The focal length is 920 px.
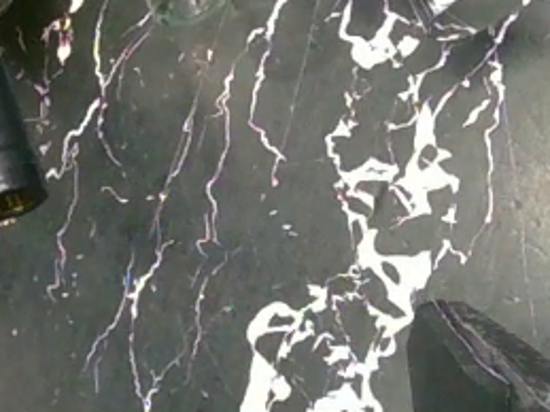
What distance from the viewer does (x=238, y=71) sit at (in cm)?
36.0

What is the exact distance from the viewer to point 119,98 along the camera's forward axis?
37.8 centimetres

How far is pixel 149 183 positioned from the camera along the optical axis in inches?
14.52

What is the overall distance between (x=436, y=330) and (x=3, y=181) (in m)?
0.221

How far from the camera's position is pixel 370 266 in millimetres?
333

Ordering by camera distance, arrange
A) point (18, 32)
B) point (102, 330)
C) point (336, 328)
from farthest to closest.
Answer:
point (18, 32), point (102, 330), point (336, 328)

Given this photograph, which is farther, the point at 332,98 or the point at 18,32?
the point at 18,32

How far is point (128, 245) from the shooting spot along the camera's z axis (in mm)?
369

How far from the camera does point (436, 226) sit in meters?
0.326

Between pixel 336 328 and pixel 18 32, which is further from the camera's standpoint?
pixel 18 32

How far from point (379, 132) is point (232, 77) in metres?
0.064

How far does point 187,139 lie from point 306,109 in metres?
0.050

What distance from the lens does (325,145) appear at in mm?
344

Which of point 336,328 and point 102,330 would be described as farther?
point 102,330

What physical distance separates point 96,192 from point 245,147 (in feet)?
0.222

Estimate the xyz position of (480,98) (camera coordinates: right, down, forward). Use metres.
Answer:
(0.072, -0.037, 0.324)

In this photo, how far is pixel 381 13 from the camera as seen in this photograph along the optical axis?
0.341 meters

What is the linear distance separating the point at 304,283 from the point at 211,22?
111 millimetres

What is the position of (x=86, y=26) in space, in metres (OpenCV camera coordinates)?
(-0.080, -0.076, 0.388)

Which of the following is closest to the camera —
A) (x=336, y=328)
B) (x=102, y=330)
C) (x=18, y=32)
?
(x=336, y=328)

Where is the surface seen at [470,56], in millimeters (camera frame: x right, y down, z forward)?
(68, -53, 327)

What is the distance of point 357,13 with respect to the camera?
34.4 centimetres

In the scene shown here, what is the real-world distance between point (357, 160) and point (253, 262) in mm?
55
